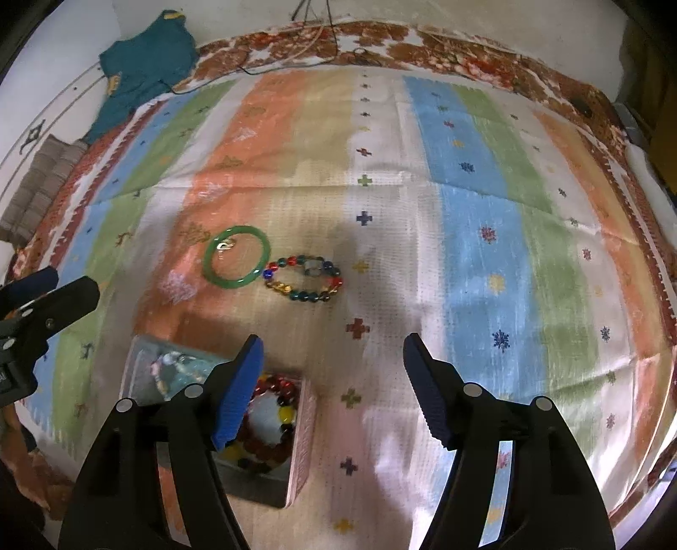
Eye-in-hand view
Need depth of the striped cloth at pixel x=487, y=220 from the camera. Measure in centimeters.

Roughly 25.7 cm from the viewpoint.

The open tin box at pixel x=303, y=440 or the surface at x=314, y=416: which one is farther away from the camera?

Farther: the surface at x=314, y=416

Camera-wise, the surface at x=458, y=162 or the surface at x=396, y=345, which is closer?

The closer one is the surface at x=396, y=345.

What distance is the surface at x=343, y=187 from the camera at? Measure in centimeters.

It's about 28.1 cm away.

